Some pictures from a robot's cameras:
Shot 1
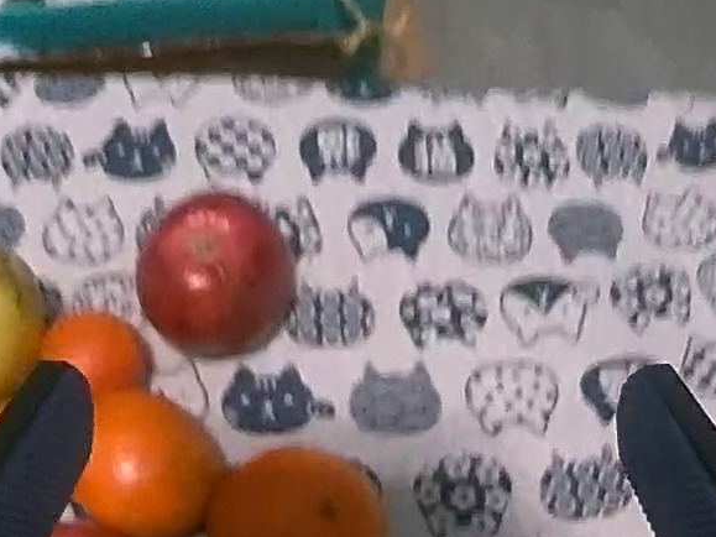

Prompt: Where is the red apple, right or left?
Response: left

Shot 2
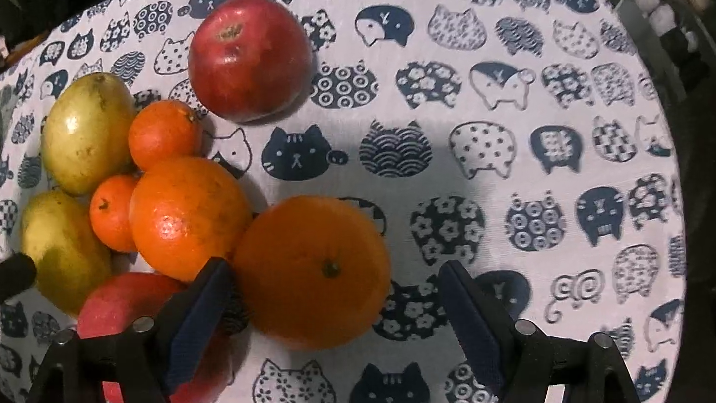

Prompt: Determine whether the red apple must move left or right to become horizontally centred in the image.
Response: right

